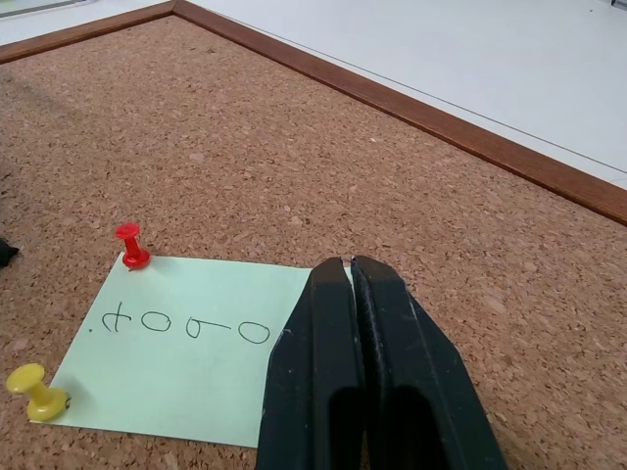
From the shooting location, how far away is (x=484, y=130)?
17.1cm

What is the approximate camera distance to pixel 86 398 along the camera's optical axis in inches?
3.69

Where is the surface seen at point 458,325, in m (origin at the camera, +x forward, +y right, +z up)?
(0.109, 0.042, -0.026)

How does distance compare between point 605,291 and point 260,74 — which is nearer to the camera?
point 605,291

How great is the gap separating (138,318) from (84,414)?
2.7 centimetres

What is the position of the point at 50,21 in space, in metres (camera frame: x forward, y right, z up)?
(0.300, -0.203, 0.168)

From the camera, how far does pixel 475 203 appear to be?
5.61 inches

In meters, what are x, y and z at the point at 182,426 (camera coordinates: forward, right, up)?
(0.090, -0.030, -0.045)

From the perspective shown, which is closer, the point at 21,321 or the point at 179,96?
the point at 21,321

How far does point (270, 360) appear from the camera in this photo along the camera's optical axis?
0.067m

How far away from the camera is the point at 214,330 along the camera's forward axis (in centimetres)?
10.6

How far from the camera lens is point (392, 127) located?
0.573 feet

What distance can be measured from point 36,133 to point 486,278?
0.623 feet

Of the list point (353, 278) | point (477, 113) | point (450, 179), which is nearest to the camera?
point (353, 278)

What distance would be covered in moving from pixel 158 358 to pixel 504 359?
92 millimetres

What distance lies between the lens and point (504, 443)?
8.9 cm

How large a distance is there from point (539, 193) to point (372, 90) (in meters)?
0.092

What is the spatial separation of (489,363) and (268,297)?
0.206 ft

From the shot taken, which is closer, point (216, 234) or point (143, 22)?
point (216, 234)

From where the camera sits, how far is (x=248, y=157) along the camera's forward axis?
158 millimetres

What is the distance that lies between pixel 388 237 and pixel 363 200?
19 millimetres

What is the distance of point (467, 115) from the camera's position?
0.226m

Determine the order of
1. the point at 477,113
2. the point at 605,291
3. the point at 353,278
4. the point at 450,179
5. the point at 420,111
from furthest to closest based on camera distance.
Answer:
the point at 477,113 → the point at 420,111 → the point at 450,179 → the point at 605,291 → the point at 353,278
